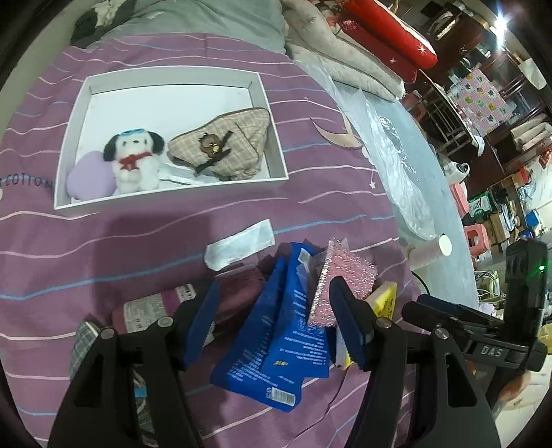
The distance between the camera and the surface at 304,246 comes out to 0.199 m.
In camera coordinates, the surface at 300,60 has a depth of 0.414 m.
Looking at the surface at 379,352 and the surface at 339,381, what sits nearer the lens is the surface at 379,352.
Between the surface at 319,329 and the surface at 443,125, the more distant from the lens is the surface at 443,125.
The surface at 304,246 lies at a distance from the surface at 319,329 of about 0.082 m.
